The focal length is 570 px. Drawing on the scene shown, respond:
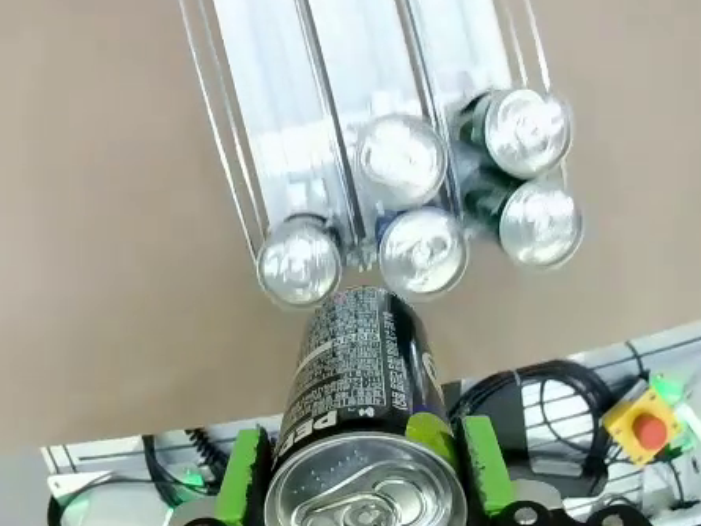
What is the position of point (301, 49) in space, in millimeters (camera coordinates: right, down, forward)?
(-37, -170, 429)

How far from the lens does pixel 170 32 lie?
1.413 feet

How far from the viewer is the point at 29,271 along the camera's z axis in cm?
48.3

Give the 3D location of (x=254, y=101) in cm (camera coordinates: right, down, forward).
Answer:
(-7.6, -13.0, 44.0)

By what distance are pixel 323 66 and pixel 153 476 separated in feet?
1.79

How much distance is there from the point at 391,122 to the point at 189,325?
279mm

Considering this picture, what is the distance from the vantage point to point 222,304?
1.600ft

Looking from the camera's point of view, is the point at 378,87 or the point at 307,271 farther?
the point at 378,87

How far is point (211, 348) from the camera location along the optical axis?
1.633 ft

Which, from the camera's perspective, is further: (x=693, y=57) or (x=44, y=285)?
(x=44, y=285)

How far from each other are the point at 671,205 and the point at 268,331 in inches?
14.95

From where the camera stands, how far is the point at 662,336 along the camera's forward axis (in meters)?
0.64

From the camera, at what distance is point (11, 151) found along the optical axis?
17.94 inches

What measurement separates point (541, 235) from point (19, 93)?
0.45m

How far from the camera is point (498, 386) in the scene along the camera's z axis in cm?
64.9

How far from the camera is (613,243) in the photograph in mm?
464

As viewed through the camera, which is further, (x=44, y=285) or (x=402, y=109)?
(x=44, y=285)

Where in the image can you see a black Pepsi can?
(356,414)
